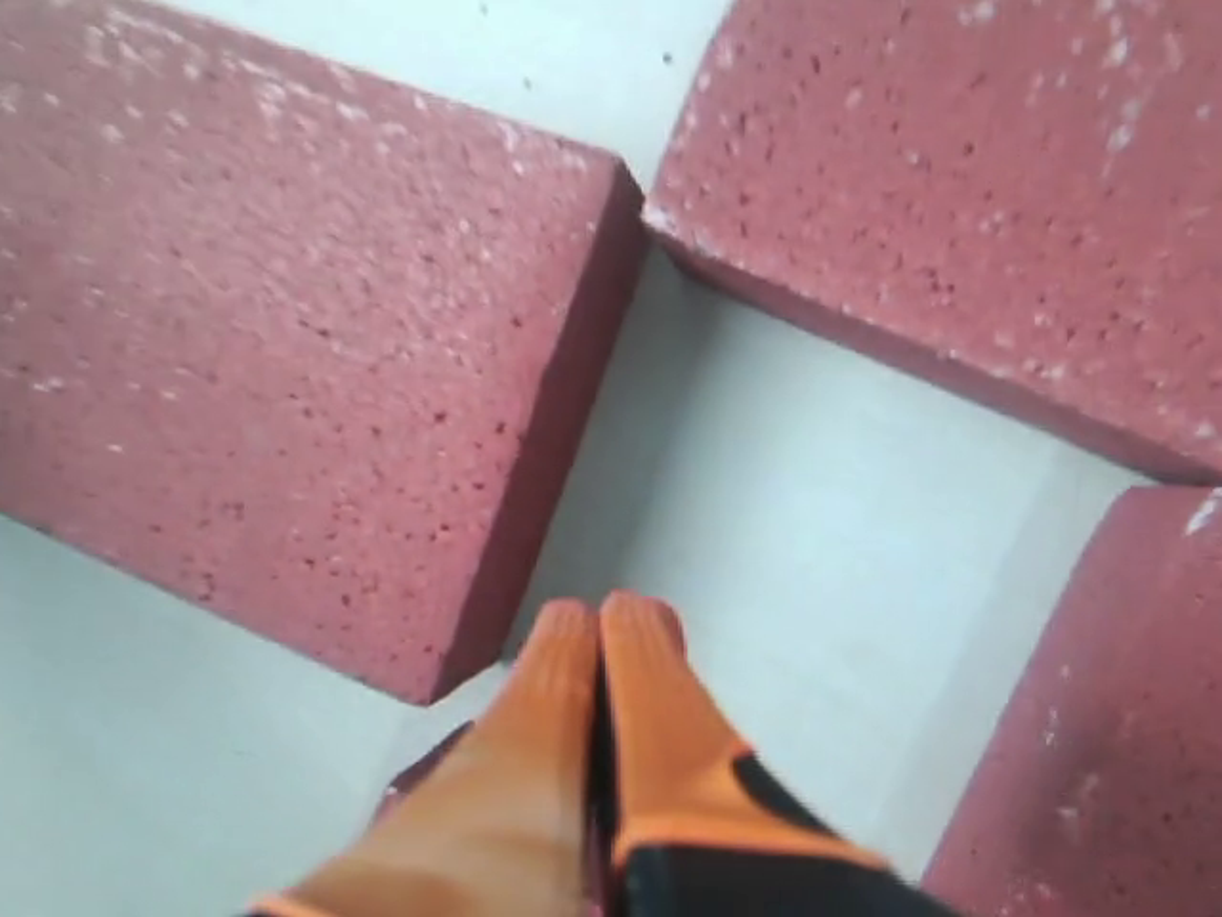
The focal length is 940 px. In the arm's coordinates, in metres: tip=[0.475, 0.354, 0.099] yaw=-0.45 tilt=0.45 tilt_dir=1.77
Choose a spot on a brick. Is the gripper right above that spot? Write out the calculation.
Brick: pixel (316, 297)
Spot straight below the gripper: (725, 550)
Error right in the image ≈ -0.082 m
Error up in the image ≈ 0.056 m
Image right, in the arm's axes = (cos(yaw), sin(yaw)) = (cos(-0.45), sin(-0.45)) = (0.900, -0.435)
Image up, in the arm's axes = (-sin(yaw), cos(yaw)) = (0.435, 0.900)
Move = error right × image right + error up × image up = -0.082 × (0.900, -0.435) + 0.056 × (0.435, 0.900) = (-0.049, 0.086) m
Target = tip + move = (0.475, 0.354) + (-0.049, 0.086) = (0.426, 0.440) m
Distance to move = √((-0.049)² + 0.086²) = 0.099 m
Lined up (within 0.02 m)? 0.099 ≥ 0.02, so no
